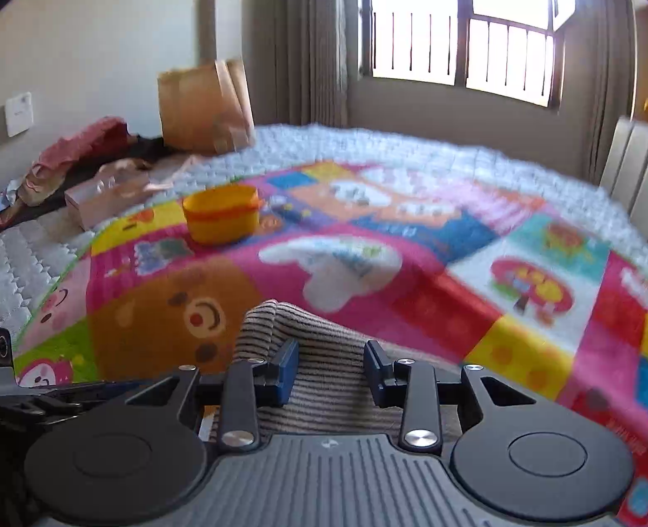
the surface at (x=357, y=292) / the surface at (x=190, y=328) distance: 173 millimeters.
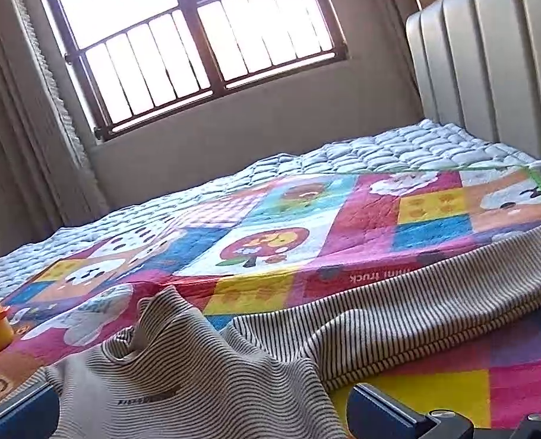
the surface at (x=533, y=58) / the surface at (x=78, y=282) distance: 949 millimeters.
